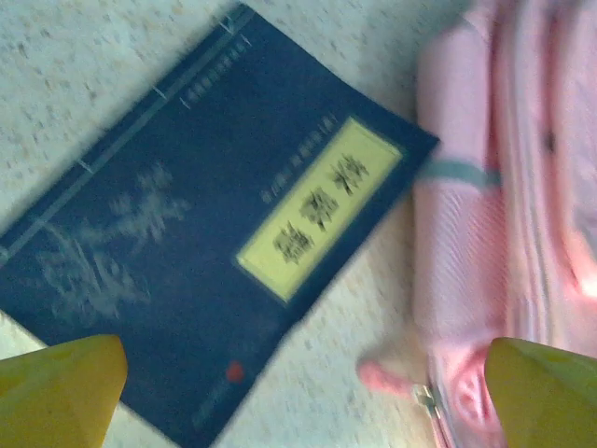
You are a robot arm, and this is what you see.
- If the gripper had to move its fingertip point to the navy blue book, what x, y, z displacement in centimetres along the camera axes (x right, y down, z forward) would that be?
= [-5.3, -2.0, 7.7]
